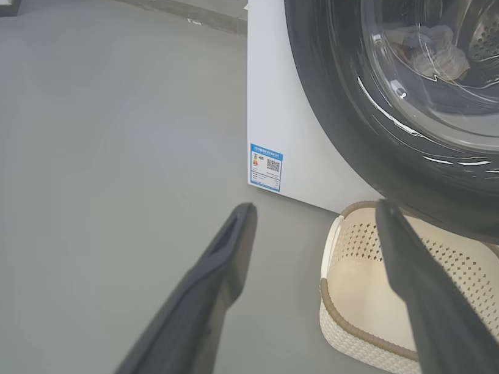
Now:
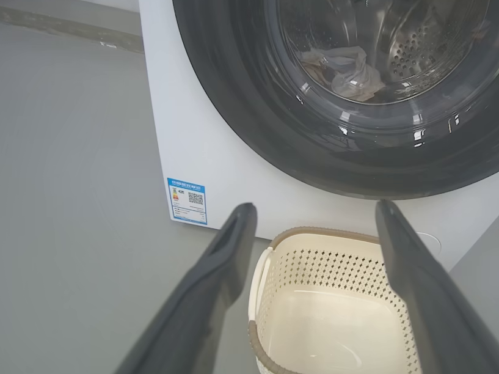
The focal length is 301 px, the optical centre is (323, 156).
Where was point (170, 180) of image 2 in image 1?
[252, 146]
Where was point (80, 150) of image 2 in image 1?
[171, 115]
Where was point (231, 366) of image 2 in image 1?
[296, 318]
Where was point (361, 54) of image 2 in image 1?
[448, 33]
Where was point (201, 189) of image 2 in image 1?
[280, 157]
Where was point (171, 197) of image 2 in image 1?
[252, 162]
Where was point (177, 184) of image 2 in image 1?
[259, 150]
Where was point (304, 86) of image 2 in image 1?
[389, 66]
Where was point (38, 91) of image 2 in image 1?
[136, 61]
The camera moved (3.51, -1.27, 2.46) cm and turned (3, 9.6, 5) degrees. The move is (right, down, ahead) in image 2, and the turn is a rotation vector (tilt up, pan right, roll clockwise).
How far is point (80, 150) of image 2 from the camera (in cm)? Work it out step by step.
In image 1: (171, 115)
Lens distortion: too large to triangulate
Depth by eye ~ 67.9 cm
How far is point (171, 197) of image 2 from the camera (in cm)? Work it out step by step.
In image 1: (252, 162)
Lens distortion: small
Corrected for the turn = (252, 162) rotated by (-3, -9.6, -5) degrees = (197, 187)
Parallax in x = 197 - 171 = 26 px
Pixels from centre = 197 - 323 = -126 px
Depth = (focal length * move right - pixels from centre * move ahead) / parallax = (301 * 3.51 - (-126) * 2.46) / 26 = (1056.51 - (-309.96)) / 26 = 1366.47 / 26 = 52.6 cm
